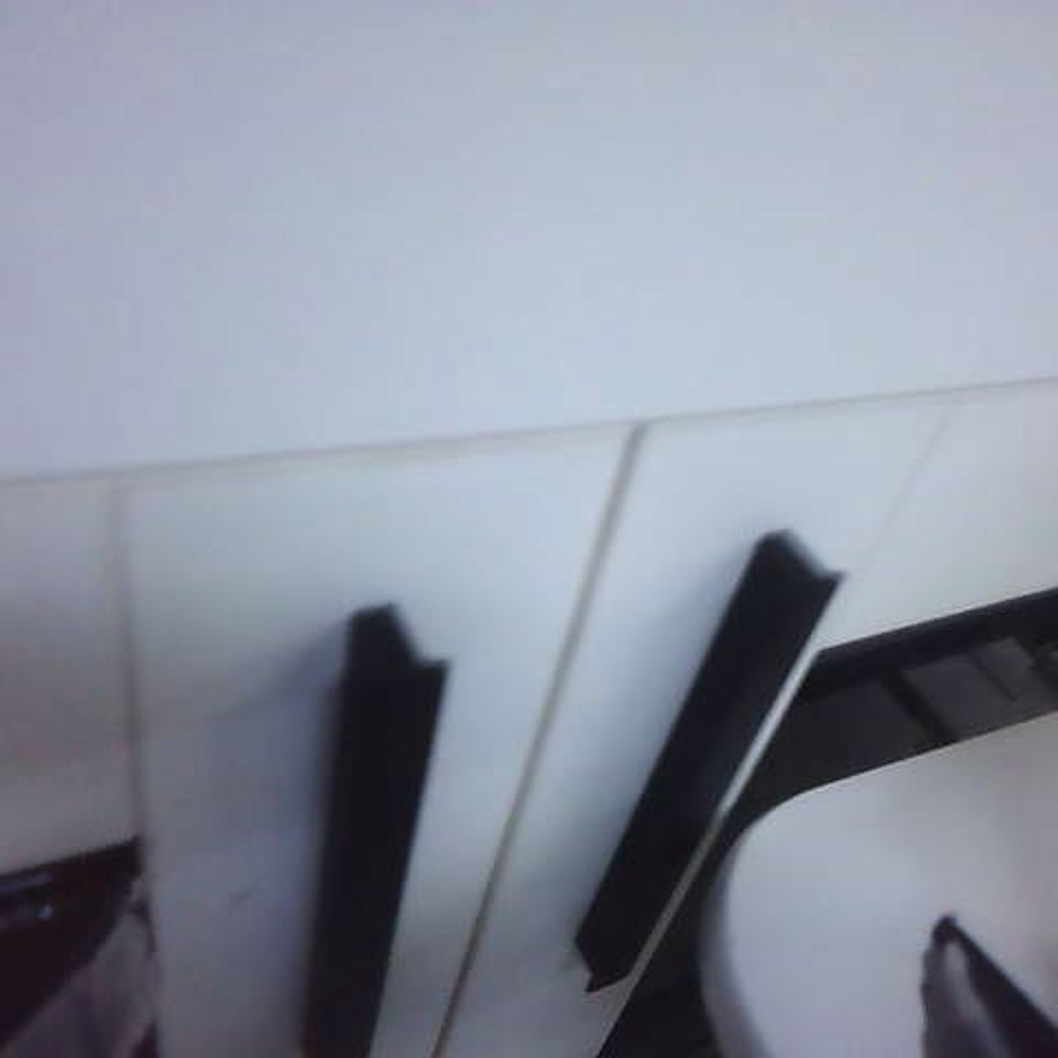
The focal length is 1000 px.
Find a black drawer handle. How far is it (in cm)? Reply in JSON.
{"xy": [783, 594], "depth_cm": 17.5}
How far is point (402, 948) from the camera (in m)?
0.211
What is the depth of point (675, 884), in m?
0.225
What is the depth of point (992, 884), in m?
0.237
